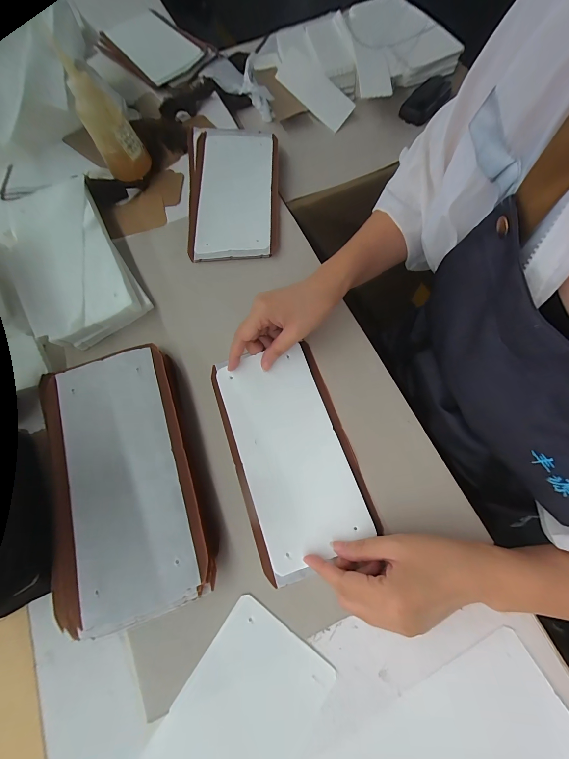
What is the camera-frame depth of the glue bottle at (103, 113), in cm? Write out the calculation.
Edges: (56, 45), (138, 181)
Physical size across the line of sight: about 23.2 cm
Apparent size = sqrt((138 - 56)^2 + (181 - 45)^2) = 159 px
Focal length: about 290 px
Depth = focal length * physical size / apparent size = 290 * 23.2 / 159 = 42.3 cm
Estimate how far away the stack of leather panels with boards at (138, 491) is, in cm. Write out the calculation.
Edges: (82, 364), (140, 623)
Physical size across the line of sight: about 28.5 cm
Apparent size = sqrt((140 - 82)^2 + (623 - 364)^2) = 265 px
Depth = focal length * physical size / apparent size = 290 * 28.5 / 265 = 31.2 cm
